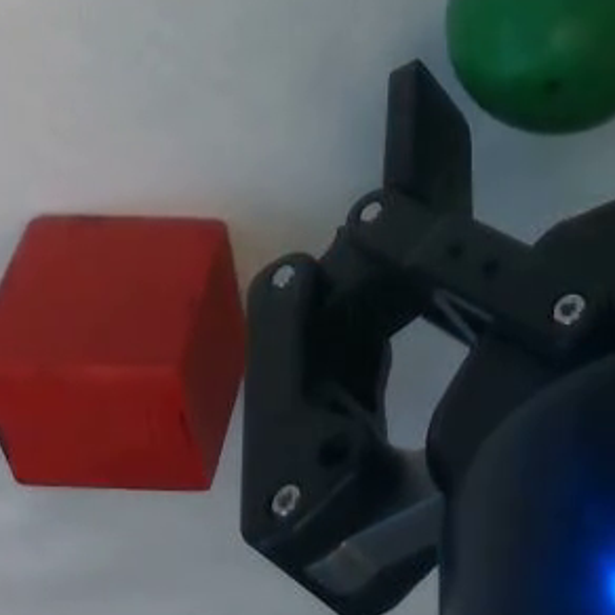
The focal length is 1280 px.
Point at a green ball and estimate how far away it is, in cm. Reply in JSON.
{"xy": [557, 20], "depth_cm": 23.2}
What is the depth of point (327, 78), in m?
0.293
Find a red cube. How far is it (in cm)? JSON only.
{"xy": [110, 352], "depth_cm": 29.3}
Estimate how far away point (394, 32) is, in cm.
28.3
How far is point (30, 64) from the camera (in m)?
0.295
